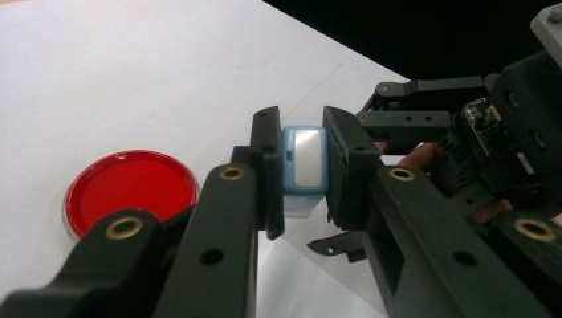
Based on this photo, what's the distance between the spot at pixel x=265, y=183 and the white cap seen at x=305, y=159, in millimeters? Reply in plain English.
Roughly 21 mm.

Let me check the distance from the spot at pixel x=72, y=54 to the spot at pixel x=288, y=294. (in millimeters) Reply in plain English.
Best guess: 286 mm.

Depth of the white cap seen at x=305, y=159 from the viewer, in millimeters? Reply in plain English.
Depth: 104 mm.

The spot at pixel x=259, y=85 is how far from the camera, in millimeters? Reply in plain English.
Estimated at 324 mm.

Taking the spot at pixel x=399, y=171 as the reference, how far behind it is the spot at pixel x=43, y=104 in depth, in millimeters? Reply in plain English.
It's 143 mm farther away.

the spot at pixel x=72, y=54 or the spot at pixel x=288, y=294 nearer to camera
Reply in plain English.
The spot at pixel x=288, y=294, by the look of it.

